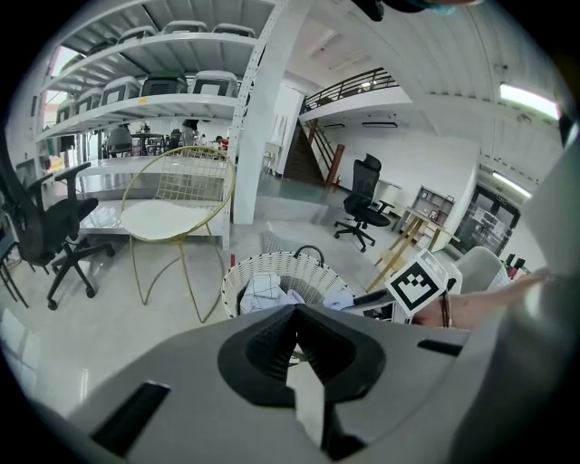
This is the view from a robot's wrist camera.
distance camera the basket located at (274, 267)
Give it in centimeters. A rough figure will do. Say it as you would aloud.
fifty-five centimetres
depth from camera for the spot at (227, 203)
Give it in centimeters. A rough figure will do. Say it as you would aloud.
eighty-four centimetres
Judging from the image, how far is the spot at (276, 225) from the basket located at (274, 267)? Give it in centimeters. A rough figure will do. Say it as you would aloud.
one hundred ten centimetres
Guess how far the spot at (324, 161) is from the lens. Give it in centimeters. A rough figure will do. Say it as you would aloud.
three hundred ninety-two centimetres
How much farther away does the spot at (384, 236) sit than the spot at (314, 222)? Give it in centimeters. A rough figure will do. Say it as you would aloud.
thirty-seven centimetres
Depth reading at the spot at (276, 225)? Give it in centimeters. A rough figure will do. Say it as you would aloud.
one hundred sixty-two centimetres
